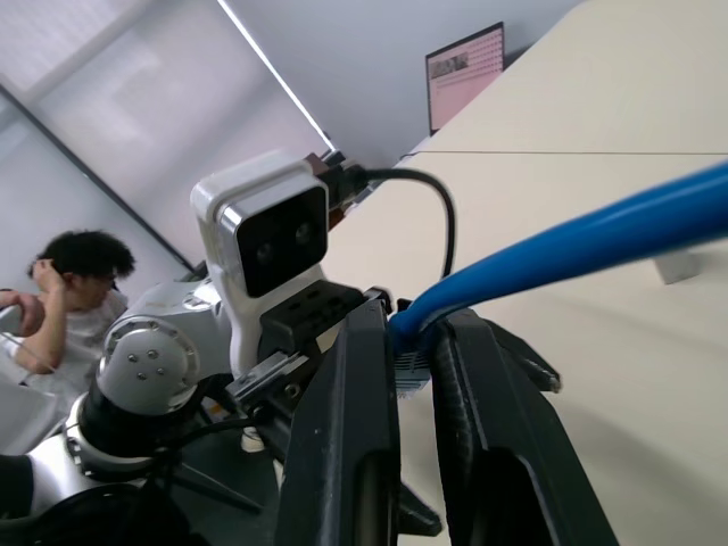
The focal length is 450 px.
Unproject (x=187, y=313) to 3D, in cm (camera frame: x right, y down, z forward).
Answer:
(-8.9, 1.9, 23.3)

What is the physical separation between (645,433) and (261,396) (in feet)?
0.597

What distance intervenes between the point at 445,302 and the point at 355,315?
0.072ft

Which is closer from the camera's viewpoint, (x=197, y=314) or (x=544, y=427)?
(x=544, y=427)

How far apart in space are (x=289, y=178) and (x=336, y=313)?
0.182 feet

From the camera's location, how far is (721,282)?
0.792ft

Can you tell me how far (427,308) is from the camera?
73 millimetres

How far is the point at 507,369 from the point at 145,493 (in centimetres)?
30.6

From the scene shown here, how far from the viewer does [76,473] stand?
0.905 ft

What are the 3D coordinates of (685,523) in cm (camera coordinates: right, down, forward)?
(13.2, 9.9, 17.9)

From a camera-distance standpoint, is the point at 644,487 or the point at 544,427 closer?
the point at 544,427

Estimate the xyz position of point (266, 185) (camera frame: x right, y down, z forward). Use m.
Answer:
(-0.033, -0.033, 0.162)

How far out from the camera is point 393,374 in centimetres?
6.9

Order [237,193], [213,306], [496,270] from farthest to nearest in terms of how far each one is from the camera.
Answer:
[213,306]
[237,193]
[496,270]

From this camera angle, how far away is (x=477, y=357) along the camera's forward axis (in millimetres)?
72

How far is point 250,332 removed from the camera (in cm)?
19.1

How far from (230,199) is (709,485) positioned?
0.222 m

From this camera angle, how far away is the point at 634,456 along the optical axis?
8.17 inches

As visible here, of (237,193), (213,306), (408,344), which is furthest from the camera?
(213,306)

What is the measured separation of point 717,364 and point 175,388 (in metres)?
0.279

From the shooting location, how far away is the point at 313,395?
69mm

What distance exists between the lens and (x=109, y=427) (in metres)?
0.265

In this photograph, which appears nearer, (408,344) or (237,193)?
(408,344)
